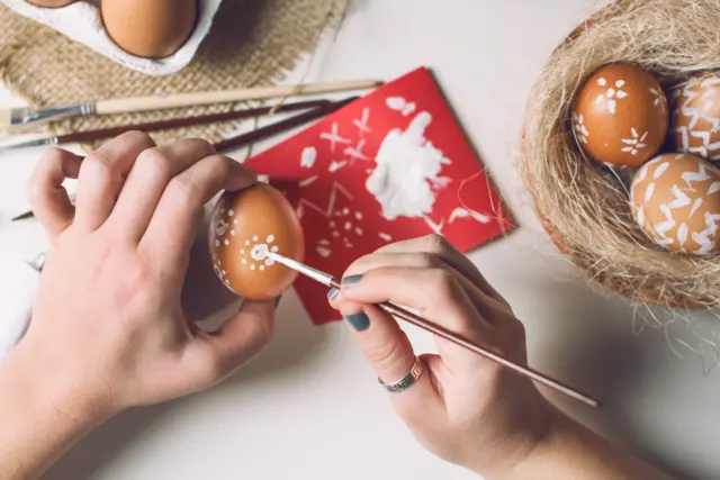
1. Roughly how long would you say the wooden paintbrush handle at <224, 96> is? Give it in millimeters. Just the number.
156
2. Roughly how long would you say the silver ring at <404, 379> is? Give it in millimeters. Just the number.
20
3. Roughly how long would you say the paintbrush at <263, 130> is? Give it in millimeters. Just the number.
200
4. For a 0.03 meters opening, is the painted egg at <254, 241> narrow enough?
nope
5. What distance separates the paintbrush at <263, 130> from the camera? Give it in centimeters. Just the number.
56.7
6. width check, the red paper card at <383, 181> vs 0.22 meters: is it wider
nope
